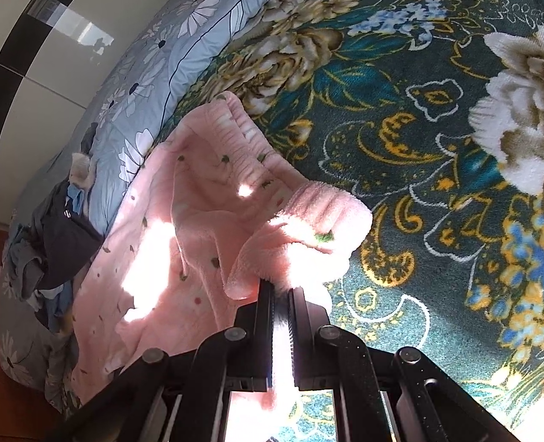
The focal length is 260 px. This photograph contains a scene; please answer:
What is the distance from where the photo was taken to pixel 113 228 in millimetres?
423

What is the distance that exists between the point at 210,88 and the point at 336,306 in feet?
1.227

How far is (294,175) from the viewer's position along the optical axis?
24.0 centimetres

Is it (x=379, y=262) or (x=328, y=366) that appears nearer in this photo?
(x=328, y=366)

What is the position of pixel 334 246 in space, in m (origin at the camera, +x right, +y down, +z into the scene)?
(0.033, 0.014, 0.136)

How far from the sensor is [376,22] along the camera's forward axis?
23.2cm

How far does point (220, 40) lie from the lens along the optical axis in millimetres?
382

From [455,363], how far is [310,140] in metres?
0.231

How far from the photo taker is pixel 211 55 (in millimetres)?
393

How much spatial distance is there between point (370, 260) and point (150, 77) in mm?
525

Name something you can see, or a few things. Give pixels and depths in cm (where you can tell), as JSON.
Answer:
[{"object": "pink fleece garment", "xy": [201, 220]}, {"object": "floral bedspread", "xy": [426, 126], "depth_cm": 18.1}, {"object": "grey quilt", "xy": [175, 36], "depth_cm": 41.5}]

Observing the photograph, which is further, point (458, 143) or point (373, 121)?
point (373, 121)

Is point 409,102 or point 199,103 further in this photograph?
point 199,103

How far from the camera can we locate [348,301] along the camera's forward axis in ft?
0.611

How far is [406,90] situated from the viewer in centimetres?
19.7

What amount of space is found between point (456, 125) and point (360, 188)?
0.102m

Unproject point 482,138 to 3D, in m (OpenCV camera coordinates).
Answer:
(0.166, -0.064, 0.149)

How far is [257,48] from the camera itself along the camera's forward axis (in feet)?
1.132
